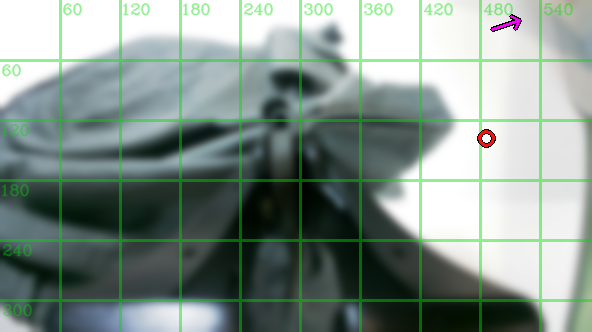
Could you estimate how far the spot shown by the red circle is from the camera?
29.5 cm

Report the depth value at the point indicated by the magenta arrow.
37.9 cm

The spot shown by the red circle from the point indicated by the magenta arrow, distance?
23.8 cm

